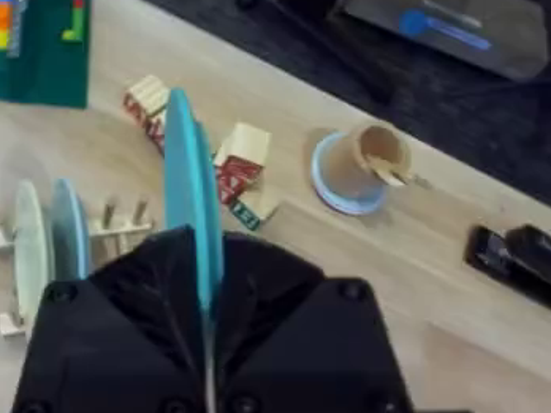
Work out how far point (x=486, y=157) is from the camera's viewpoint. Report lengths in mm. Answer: Roughly 1874 millimeters.
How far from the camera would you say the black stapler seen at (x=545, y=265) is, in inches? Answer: Close to 22 inches.
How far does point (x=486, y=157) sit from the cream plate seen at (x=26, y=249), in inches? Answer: 67 inches
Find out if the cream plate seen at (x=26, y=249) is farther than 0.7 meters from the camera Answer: No
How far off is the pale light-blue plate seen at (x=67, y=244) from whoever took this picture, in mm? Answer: I'd say 374 millimeters.
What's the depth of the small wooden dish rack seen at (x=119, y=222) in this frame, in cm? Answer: I'd say 47 centimeters.
